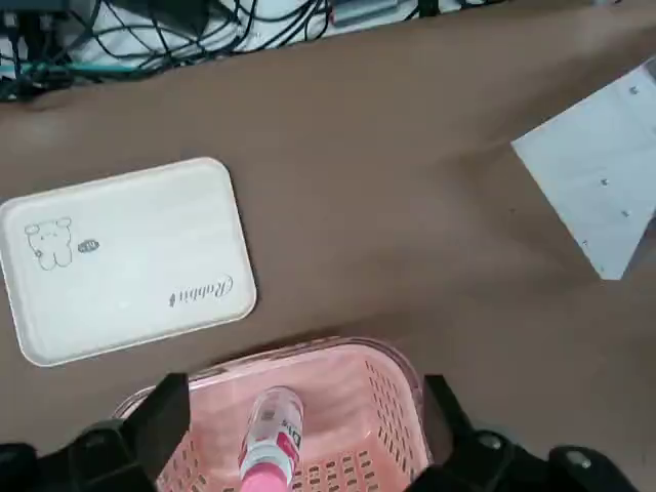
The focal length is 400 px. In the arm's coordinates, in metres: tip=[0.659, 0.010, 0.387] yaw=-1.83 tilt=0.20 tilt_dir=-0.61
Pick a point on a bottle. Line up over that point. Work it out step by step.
Bottle: at (269, 449)
Spot straight below the gripper: (308, 307)
Offset right in the picture: about -0.035 m
Offset up in the picture: about -0.118 m
Picture right, in the arm's axes = (cos(yaw), sin(yaw)) = (cos(-1.83), sin(-1.83)) = (-0.256, -0.967)
Picture up, in the arm's axes = (-sin(yaw), cos(yaw)) = (0.967, -0.256)
Move = offset right * picture right + offset up * picture up = -0.035 * (-0.256, -0.967) + (-0.118) * (0.967, -0.256) = (-0.105, 0.064) m
Goal = tip + move = (0.659, 0.010) + (-0.105, 0.064) = (0.554, 0.074) m
Distance to move = sqrt((-0.105)^2 + 0.064^2) = 0.123 m
Lined up before moving (within 0.02 m)? 0.123 >= 0.02, so no
